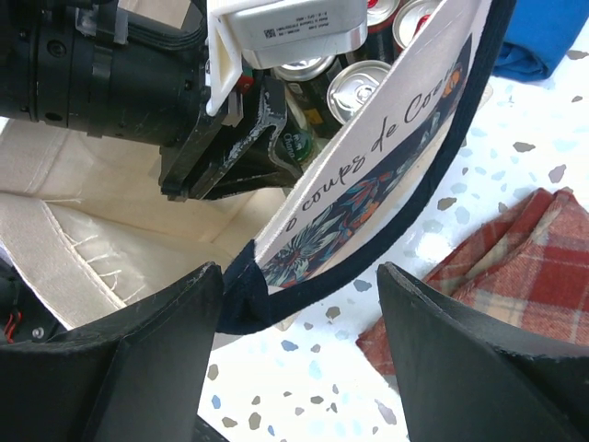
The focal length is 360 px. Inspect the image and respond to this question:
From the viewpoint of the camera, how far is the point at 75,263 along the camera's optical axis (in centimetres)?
20.6

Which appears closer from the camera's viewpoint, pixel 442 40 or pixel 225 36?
pixel 225 36

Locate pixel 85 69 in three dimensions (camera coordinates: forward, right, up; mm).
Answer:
(138, -84, 61)

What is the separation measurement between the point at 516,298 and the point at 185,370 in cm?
29.4

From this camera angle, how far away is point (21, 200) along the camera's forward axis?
21.3cm

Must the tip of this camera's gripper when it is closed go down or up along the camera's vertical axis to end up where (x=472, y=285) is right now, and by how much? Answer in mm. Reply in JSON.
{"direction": "down", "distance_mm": 33}

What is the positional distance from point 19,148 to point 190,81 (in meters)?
0.133

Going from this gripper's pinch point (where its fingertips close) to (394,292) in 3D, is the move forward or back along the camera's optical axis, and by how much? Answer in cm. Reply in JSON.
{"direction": "back", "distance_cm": 2.6}

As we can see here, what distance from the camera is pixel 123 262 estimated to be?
221 mm

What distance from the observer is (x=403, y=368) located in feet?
0.369

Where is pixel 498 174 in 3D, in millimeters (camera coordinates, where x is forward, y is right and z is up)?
(361, 198, 52)

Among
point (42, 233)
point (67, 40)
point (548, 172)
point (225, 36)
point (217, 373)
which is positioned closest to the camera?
point (225, 36)

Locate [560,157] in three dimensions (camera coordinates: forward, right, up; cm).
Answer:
(34.7, 25.1, 6.7)

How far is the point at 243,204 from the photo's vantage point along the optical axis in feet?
1.417

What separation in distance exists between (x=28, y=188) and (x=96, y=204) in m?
0.047

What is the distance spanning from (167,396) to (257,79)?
0.120 m

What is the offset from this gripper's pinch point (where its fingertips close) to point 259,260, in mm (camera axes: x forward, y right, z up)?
(7, -17, 3)

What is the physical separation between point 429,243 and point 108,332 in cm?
34.0

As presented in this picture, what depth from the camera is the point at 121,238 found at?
23.6cm

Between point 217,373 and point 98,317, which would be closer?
point 98,317

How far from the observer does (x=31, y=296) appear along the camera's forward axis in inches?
19.55

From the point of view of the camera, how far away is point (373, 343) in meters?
0.342

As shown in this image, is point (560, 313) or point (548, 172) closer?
point (560, 313)

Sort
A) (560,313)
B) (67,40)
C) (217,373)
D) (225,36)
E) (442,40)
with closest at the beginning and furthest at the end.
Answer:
1. (225,36)
2. (67,40)
3. (442,40)
4. (560,313)
5. (217,373)

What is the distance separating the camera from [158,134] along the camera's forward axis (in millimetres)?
166

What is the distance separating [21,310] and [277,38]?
0.569m

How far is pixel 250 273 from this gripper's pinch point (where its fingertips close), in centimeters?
2.1
